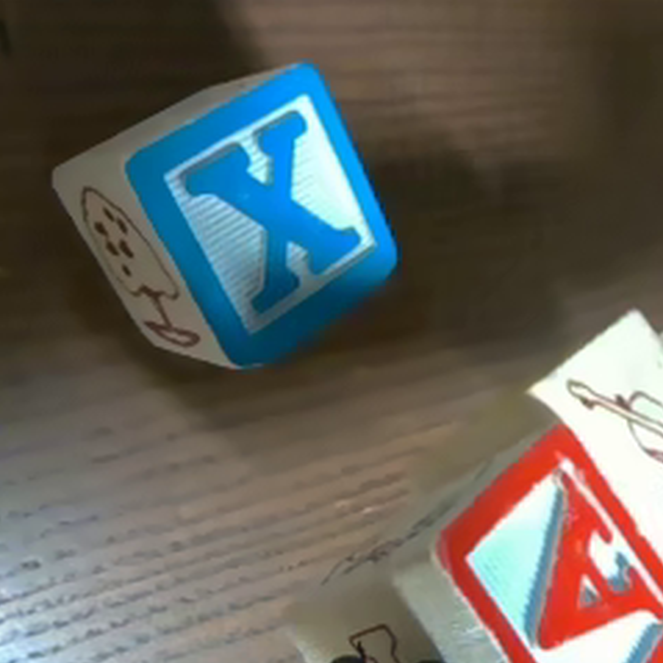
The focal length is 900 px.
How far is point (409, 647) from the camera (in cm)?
9.4
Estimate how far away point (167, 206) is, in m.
0.106
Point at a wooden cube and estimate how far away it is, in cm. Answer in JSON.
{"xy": [253, 214], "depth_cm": 11.3}
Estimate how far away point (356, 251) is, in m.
0.122
